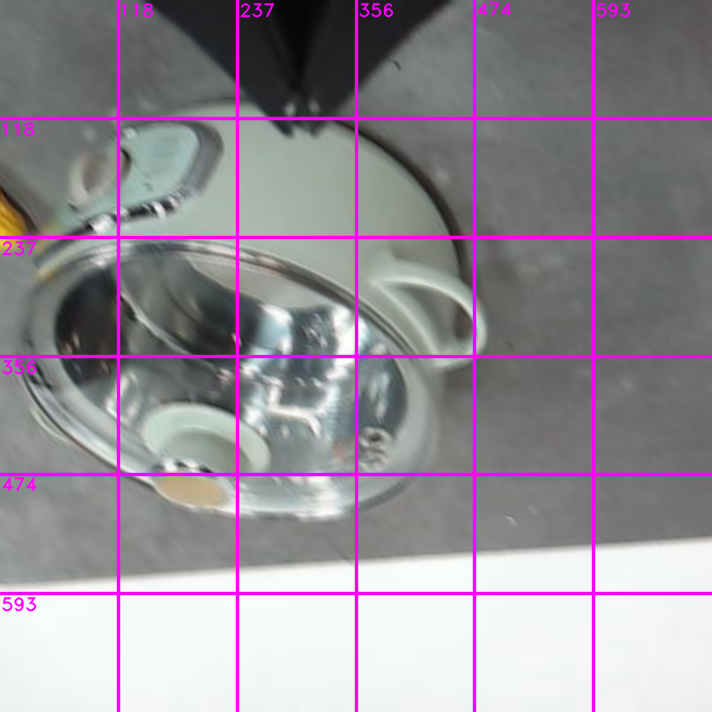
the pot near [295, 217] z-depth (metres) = 0.397
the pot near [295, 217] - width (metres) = 0.217
